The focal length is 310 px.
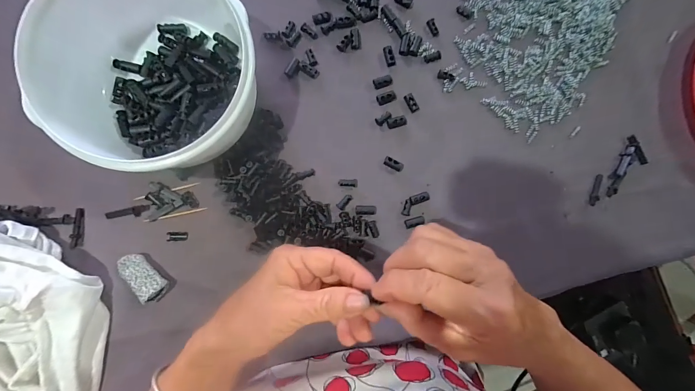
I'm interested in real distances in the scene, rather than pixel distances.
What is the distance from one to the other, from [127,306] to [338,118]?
0.270m

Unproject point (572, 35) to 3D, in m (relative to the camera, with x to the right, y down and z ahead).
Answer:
(0.236, -0.168, 0.321)

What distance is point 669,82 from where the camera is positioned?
0.326 m

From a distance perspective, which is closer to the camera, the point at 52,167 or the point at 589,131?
the point at 52,167

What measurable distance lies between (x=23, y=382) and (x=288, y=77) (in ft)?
1.151

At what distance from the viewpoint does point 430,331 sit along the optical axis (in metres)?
0.192

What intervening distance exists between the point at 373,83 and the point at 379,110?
2.8 centimetres

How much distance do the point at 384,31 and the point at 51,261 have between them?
371 mm

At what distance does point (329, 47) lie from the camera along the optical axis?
309 mm

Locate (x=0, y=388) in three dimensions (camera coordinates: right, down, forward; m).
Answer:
(-0.286, 0.159, 0.251)

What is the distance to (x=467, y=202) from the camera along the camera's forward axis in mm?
313

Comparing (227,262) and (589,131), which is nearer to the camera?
(227,262)

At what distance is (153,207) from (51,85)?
0.389ft

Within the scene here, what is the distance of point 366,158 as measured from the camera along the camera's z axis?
314mm

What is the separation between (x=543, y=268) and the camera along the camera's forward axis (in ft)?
1.061

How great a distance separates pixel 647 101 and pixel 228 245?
0.460m

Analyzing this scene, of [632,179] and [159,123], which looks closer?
[159,123]

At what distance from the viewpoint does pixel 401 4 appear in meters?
0.315

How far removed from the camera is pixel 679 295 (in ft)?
2.743

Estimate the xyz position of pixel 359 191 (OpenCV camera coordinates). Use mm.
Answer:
(12, -4, 312)

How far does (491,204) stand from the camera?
316mm
